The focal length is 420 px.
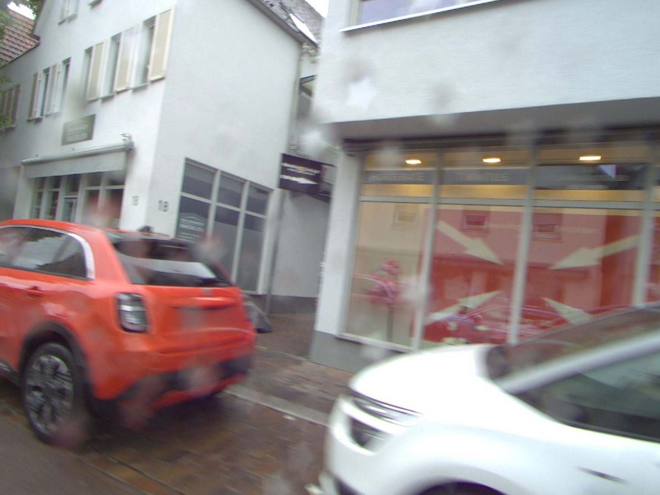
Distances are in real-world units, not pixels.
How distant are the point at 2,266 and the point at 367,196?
16.2ft

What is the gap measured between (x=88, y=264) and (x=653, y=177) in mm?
5583

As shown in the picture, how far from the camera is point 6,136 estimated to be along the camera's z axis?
44.6 feet

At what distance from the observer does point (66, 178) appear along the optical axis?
10656mm

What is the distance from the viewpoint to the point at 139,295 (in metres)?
2.86

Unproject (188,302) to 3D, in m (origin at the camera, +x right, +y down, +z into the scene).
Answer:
(-1.07, 0.40, 3.11)

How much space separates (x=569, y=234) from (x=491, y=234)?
97 cm

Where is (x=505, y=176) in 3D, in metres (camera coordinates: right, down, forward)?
(2.22, -0.86, 5.55)

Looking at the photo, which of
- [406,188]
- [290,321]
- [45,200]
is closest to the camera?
[406,188]

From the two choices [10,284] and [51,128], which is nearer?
[10,284]

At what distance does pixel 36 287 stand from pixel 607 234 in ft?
21.1

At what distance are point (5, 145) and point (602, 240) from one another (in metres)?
16.7

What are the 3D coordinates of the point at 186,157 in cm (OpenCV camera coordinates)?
(-303, -182, 878)

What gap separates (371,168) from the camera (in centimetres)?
693

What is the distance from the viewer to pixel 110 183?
9386 millimetres

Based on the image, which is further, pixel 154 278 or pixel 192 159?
pixel 192 159

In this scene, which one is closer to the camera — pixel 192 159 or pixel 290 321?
pixel 192 159

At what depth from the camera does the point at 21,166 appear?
12.4 meters

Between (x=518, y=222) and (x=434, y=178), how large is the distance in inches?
56.3

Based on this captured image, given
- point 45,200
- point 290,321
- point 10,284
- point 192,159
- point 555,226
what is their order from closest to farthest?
point 10,284 < point 555,226 < point 192,159 < point 290,321 < point 45,200

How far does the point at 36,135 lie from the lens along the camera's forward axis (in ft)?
39.4

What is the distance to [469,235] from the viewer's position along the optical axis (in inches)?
259

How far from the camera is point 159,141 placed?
819 centimetres
